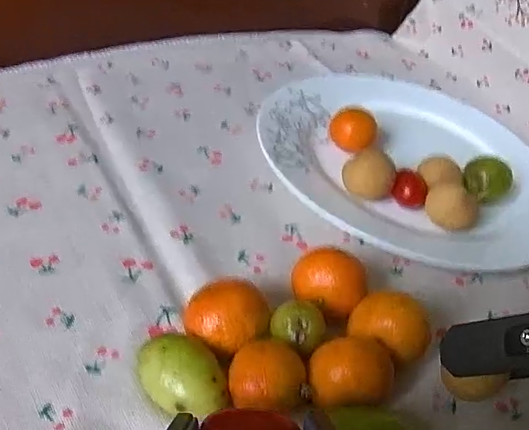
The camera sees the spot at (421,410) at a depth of 21.0 centimetres.
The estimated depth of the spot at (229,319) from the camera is 20.5 centimetres.
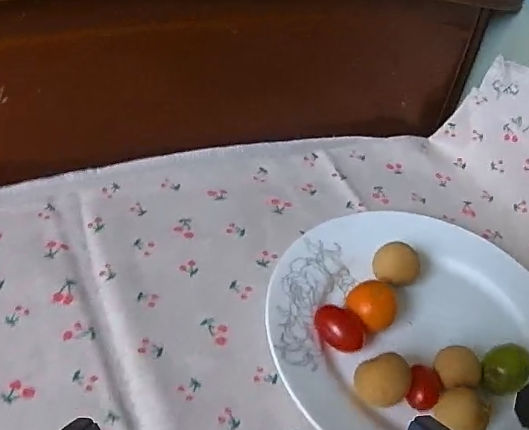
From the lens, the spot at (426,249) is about 37.0 centimetres away.
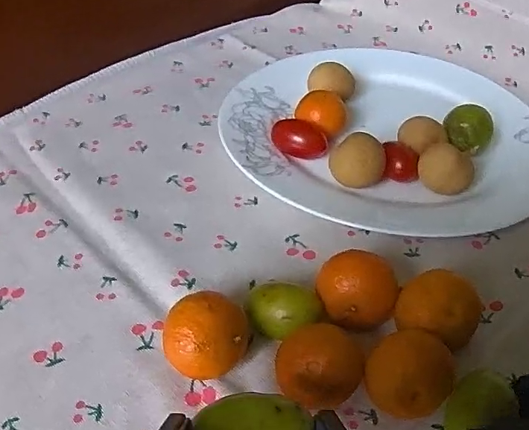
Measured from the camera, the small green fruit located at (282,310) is 21.1 centimetres away.
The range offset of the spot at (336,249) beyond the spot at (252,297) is 4.1 centimetres.
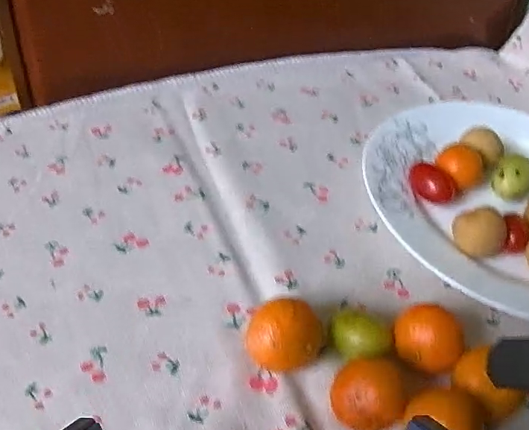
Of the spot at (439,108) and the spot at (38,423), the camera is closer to the spot at (38,423).
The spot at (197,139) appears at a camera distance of 36.4 centimetres.
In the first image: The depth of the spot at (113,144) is 32.3 centimetres.
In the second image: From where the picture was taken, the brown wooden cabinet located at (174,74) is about 36.2 centimetres away.
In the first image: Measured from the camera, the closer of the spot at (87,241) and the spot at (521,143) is the spot at (87,241).
